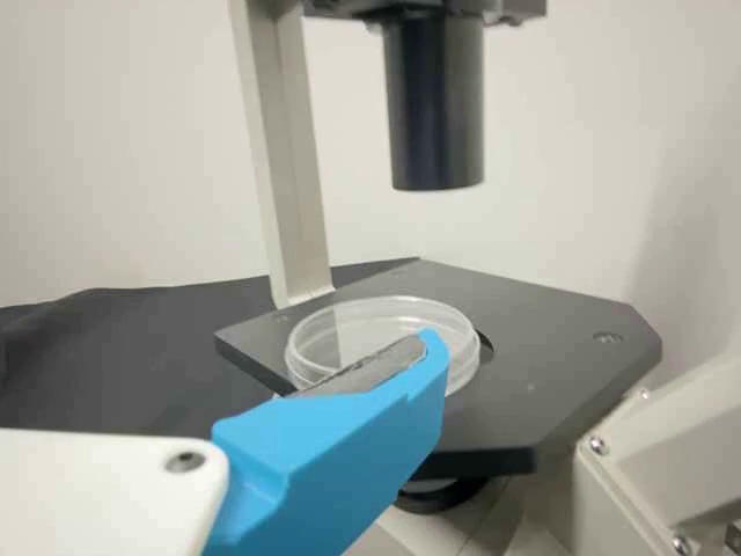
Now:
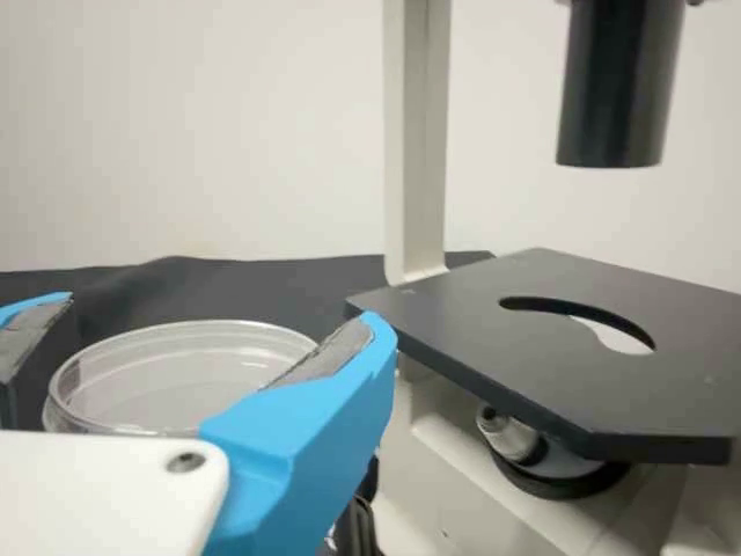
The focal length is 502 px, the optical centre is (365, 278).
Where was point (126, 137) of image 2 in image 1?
[29, 170]
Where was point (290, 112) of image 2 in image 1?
[201, 133]
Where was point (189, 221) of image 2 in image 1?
[106, 252]
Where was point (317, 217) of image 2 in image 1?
[242, 236]
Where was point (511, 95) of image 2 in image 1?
hidden
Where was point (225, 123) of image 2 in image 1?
[134, 148]
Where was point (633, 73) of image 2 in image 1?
[445, 100]
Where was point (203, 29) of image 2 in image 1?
[100, 54]
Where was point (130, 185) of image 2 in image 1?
[38, 220]
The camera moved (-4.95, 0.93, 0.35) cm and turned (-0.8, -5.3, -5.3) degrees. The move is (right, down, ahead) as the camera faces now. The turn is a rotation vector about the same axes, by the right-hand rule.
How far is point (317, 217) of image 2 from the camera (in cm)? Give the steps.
In image 1: (242, 236)
Lens distortion: small
Corrected for the turn = (242, 236) rotated by (0.8, 5.3, 5.3) degrees = (295, 221)
Disparity in x = 295 - 317 = -22 px
Pixels from centre = 295 - 365 = -70 px
Depth = (focal length * move right - pixels from centre * move ahead) / disparity = (502 * (-4.95) - (-70) * 0.35) / (-22) = (-2484.9 - (-24.5)) / (-22) = -2460.4 / (-22) = 111.8 cm
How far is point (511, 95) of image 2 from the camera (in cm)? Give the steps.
In image 1: hidden, so can't triangulate
Depth by eye ≈ 92.1 cm
